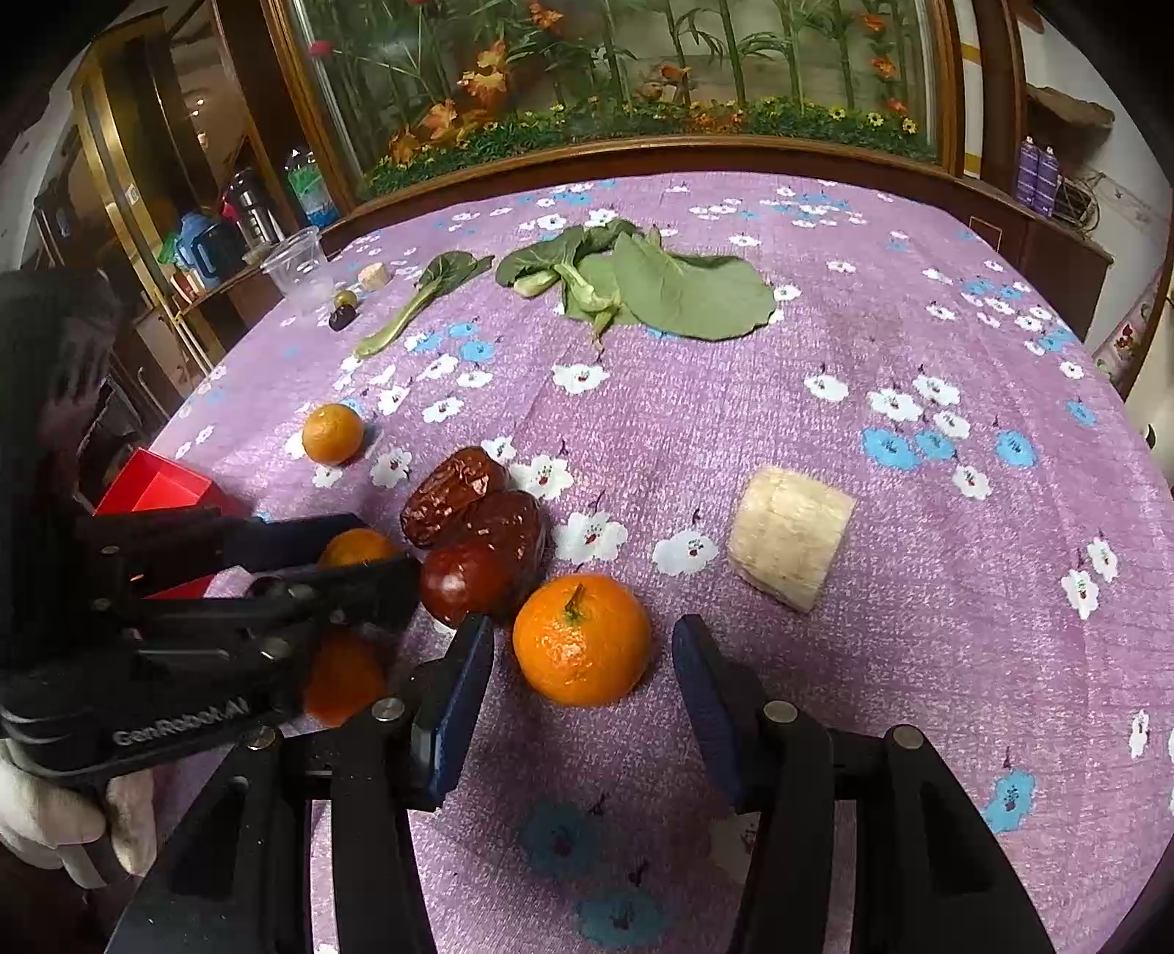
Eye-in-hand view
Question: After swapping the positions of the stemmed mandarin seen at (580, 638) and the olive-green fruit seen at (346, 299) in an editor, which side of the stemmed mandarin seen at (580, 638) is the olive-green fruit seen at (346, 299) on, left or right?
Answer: right

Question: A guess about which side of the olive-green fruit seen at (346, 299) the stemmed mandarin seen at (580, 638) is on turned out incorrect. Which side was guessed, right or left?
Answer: left

